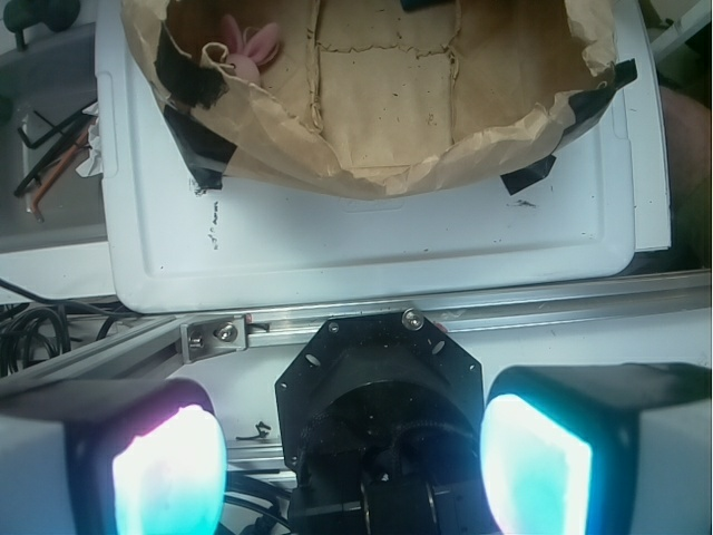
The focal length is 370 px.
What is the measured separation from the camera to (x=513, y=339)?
26.8 cm

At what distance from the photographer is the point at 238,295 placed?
0.255 meters

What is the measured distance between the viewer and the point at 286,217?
253mm

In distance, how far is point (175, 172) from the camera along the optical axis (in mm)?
253

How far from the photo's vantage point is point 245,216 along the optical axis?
25.4 centimetres

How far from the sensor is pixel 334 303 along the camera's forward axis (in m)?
0.256

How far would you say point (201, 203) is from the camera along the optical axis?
0.253m

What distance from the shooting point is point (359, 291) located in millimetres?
255
